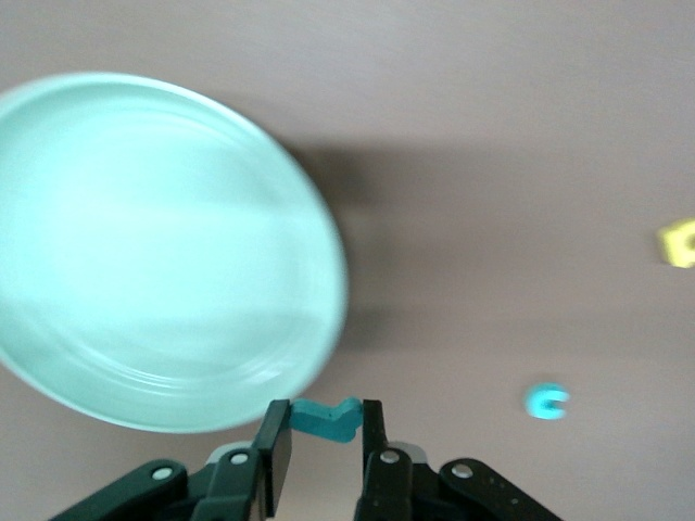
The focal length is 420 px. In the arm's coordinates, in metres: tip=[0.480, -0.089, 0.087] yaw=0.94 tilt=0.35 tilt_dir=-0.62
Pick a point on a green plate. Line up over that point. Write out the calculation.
Green plate: pixel (130, 262)
Spot straight below the gripper: (330, 329)
Gap right in the picture ≈ -0.110 m
Gap up in the picture ≈ 0.031 m
Picture right, in the arm's axes = (cos(yaw), sin(yaw)) = (cos(0.94), sin(0.94)) = (0.590, 0.808)
Picture up, in the arm's axes = (-sin(yaw), cos(yaw)) = (-0.808, 0.590)
Move = gap right × picture right + gap up × picture up = -0.110 × (0.590, 0.808) + 0.031 × (-0.808, 0.590) = (-0.090, -0.071) m
New position = tip + move = (0.480, -0.089) + (-0.090, -0.071) = (0.390, -0.160) m
Distance to move = √((-0.090)² + (-0.071)²) = 0.115 m
Lined up already (within 0.02 m)? 0.115 ≥ 0.02, so no
